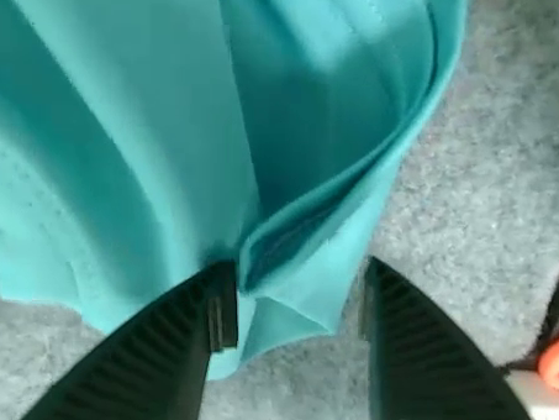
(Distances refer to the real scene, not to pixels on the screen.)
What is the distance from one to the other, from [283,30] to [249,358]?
0.334 feet

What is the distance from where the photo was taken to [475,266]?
0.167 meters

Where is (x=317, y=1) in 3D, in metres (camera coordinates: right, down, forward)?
(0.008, -0.046, 0.120)

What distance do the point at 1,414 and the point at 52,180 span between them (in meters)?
0.121

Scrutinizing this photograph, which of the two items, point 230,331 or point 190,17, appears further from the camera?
point 230,331

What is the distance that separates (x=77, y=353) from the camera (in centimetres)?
17.7

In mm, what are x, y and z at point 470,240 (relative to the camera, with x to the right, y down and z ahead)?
(55, 9, 163)

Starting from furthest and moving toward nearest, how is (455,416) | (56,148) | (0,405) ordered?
(0,405) > (56,148) > (455,416)

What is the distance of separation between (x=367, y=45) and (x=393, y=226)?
5.6cm

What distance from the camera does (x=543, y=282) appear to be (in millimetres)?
170

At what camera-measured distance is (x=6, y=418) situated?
0.618 feet

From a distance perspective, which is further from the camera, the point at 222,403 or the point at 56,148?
the point at 222,403

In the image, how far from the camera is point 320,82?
0.133m

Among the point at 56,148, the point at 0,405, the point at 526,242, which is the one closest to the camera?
the point at 56,148

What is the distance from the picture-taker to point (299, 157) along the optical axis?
142 millimetres

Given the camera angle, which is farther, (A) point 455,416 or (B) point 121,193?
(B) point 121,193

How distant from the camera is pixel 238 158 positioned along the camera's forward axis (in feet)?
0.419

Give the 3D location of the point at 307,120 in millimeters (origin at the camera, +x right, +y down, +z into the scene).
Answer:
(7, -22, 138)

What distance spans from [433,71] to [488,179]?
0.159ft

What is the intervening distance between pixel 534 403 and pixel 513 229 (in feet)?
0.191

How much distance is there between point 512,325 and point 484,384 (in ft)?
0.312

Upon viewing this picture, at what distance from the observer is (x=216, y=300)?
0.393 feet

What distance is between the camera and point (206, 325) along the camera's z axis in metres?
0.117
